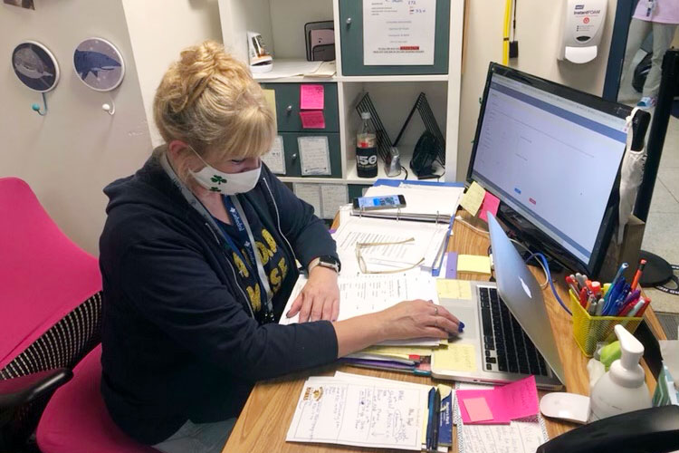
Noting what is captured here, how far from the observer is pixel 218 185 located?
1056 millimetres

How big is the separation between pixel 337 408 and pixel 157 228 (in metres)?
0.46

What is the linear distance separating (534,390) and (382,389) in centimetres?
25

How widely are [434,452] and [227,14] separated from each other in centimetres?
165

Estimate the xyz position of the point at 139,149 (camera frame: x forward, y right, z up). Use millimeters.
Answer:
(1713, -673, 258)

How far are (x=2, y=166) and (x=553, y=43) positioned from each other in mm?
2209

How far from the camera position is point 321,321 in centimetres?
99

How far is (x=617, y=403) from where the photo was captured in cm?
70

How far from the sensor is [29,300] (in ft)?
4.56

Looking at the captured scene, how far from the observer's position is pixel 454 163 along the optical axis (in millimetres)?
1952

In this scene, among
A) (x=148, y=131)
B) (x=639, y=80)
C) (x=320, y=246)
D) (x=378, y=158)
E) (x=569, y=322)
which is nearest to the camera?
(x=569, y=322)

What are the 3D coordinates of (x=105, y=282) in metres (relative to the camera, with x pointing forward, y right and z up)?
(1.05, -0.48, -0.11)

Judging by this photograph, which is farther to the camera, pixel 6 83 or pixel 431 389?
pixel 6 83

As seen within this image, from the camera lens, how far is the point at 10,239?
4.61 ft

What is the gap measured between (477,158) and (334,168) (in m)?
0.71

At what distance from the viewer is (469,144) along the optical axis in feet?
7.66

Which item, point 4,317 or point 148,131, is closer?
point 4,317

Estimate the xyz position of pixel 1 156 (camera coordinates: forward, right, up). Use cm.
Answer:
(183, -122, 25)

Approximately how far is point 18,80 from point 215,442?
4.50 feet

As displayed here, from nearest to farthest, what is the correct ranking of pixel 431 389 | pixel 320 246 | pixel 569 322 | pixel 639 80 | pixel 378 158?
pixel 431 389
pixel 569 322
pixel 320 246
pixel 378 158
pixel 639 80

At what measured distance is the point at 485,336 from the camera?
0.98 m

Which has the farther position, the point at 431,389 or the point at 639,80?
the point at 639,80

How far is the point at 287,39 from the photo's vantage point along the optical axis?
7.36 ft
